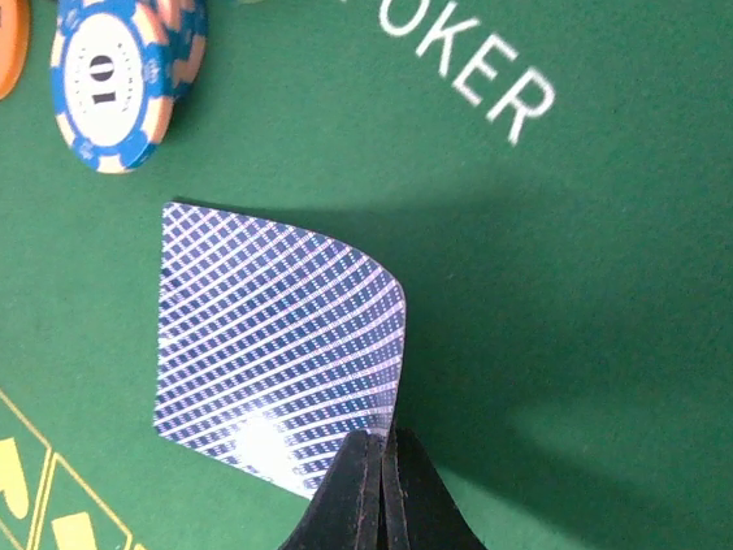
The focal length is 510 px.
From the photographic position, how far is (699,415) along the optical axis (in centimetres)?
7.5

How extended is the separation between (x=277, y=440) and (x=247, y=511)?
0.083 feet

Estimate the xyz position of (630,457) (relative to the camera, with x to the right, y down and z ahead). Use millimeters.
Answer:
(43, 29, 80)

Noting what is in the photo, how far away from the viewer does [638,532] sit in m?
0.081

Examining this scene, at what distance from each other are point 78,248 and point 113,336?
28mm

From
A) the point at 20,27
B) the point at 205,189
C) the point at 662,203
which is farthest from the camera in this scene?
the point at 20,27

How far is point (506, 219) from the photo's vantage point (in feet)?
0.282

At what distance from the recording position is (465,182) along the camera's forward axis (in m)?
0.089

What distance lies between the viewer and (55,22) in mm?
143

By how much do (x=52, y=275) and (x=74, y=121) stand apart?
0.059 m

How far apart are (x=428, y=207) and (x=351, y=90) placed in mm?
28

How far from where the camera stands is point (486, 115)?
8.6 centimetres

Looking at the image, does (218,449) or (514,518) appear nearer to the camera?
(514,518)

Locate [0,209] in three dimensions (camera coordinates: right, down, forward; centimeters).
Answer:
(-12.1, -2.1, 17.0)

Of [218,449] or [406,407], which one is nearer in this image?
[406,407]

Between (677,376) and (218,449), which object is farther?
(218,449)

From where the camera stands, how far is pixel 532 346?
8.6 cm

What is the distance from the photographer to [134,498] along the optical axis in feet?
0.495

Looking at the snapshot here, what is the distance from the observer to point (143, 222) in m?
0.134

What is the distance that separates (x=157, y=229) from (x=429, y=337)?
7.8 centimetres

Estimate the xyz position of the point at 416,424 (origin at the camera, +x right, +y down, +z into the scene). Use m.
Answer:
(0.010, 0.029, 0.099)

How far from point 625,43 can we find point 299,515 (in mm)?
114

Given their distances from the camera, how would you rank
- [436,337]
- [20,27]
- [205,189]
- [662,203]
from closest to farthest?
[662,203], [436,337], [205,189], [20,27]
